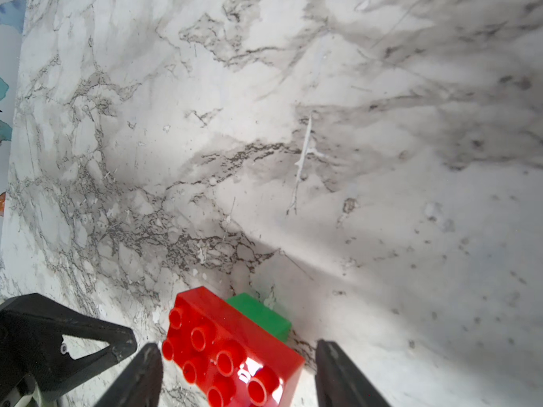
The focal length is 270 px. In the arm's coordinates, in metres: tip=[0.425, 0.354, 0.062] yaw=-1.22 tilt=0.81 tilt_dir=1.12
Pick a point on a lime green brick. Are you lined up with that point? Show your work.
Lime green brick: at (263, 316)
Going straight down, the gripper lands at: (254, 347)
Error right in the image ≈ -0.011 m, after correcting for the viewing angle (in raw pixels, the point is right of the landing spot)
Error up in the image ≈ 0.004 m
Image right, in the arm's axes = (cos(yaw), sin(yaw)) = (cos(-1.22), sin(-1.22)) = (0.344, -0.939)
Image up, in the arm's axes = (-sin(yaw), cos(yaw)) = (0.939, 0.344)
Move = error right · image right + error up · image up = -0.011 · (0.344, -0.939) + 0.004 · (0.939, 0.344) = (0.000, 0.012) m
Target = tip + move = (0.425, 0.354) + (0.000, 0.012) = (0.425, 0.366) m
Length of the move = √(0.000² + 0.012²) = 0.012 m
Lined up (within 0.02 m)? 0.012 < 0.02, so yes
